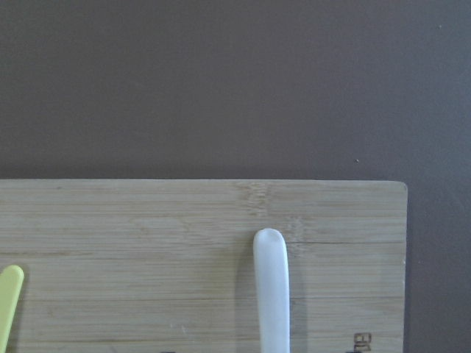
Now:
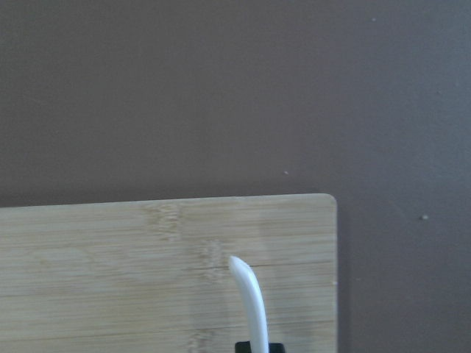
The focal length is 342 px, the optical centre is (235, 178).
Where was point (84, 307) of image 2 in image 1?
[177, 273]
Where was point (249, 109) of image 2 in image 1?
[327, 102]
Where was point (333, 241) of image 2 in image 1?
[403, 224]
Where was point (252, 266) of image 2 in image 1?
[330, 243]
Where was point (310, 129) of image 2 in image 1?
[382, 123]
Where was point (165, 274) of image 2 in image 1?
[252, 246]
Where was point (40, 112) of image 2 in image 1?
[140, 95]
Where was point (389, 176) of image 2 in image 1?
[451, 169]
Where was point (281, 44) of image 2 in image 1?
[358, 45]
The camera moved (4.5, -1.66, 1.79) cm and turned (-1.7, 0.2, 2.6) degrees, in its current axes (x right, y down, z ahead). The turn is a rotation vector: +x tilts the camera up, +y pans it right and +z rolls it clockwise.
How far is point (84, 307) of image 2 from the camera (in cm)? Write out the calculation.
Match in image 1: (177, 273)
Lens distortion: small
Without the rotation = (177, 273) rotated by (1.7, -0.2, -2.6) degrees = (180, 265)
Shift in x = 180 - 84 = 96 px
Pixels from centre = 180 - 235 = -55 px
Depth = (focal length × move right - pixels from centre × move ahead) / shift = (342 × 4.5 - (-55) × 1.79) / 96 = (1539 - (-98.45)) / 96 = 1637.45 / 96 = 17.1 cm
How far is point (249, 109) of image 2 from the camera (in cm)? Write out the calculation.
Match in image 1: (327, 102)
Lens distortion: small
Without the rotation = (327, 102) rotated by (1.7, -0.2, -2.6) degrees = (323, 87)
Shift in x = 323 - 249 = 74 px
Pixels from centre = 323 - 235 = 88 px
Depth = (focal length × move right - pixels from centre × move ahead) / shift = (342 × 4.5 - 88 × 1.79) / 74 = (1539 - 157.52) / 74 = 1381.48 / 74 = 18.7 cm
